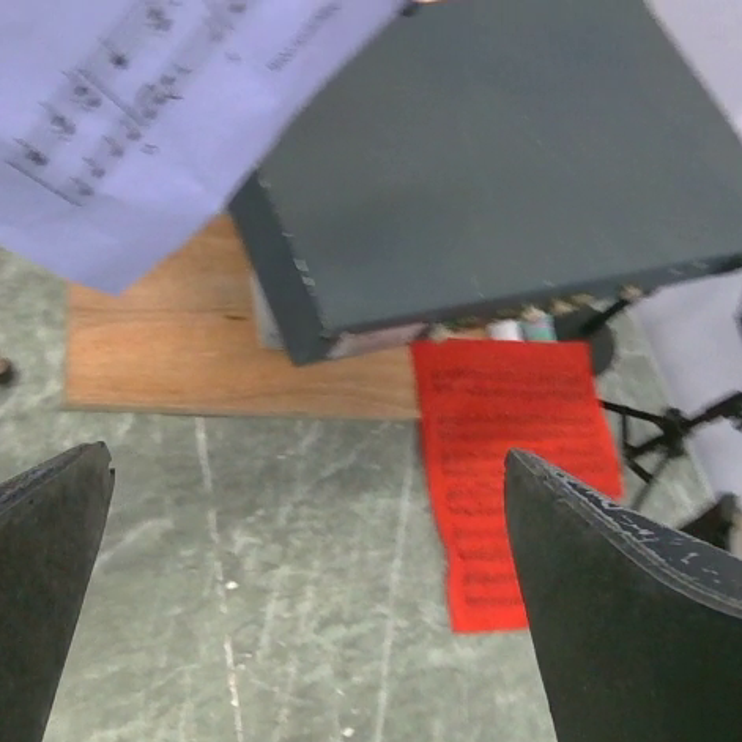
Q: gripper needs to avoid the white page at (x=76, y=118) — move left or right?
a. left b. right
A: b
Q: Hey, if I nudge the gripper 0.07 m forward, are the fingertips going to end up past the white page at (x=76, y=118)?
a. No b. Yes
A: b
